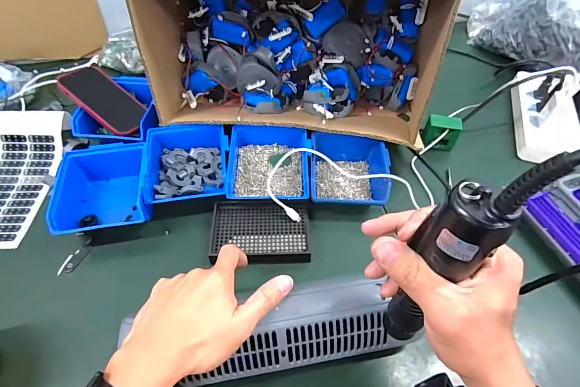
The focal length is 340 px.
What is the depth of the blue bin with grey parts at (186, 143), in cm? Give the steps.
Edges: (146, 163), (226, 163)
Physical size ≈ 12.2 cm
Apparent size = 226 - 146 = 80 px
Depth = focal length * physical size / apparent size = 340 * 12.2 / 80 = 51.9 cm
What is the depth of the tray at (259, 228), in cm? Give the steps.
Edges: (210, 232), (308, 231)
Physical size ≈ 13.4 cm
Apparent size = sqrt((308 - 210)^2 + (232 - 231)^2) = 98 px
Depth = focal length * physical size / apparent size = 340 * 13.4 / 98 = 46.5 cm
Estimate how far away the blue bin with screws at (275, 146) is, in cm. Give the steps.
Edges: (227, 166), (309, 166)
Physical size ≈ 12.3 cm
Apparent size = 309 - 227 = 82 px
Depth = focal length * physical size / apparent size = 340 * 12.3 / 82 = 51.0 cm
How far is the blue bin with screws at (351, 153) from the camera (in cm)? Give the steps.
Edges: (310, 165), (391, 165)
Physical size ≈ 12.2 cm
Apparent size = 391 - 310 = 81 px
Depth = focal length * physical size / apparent size = 340 * 12.2 / 81 = 51.2 cm
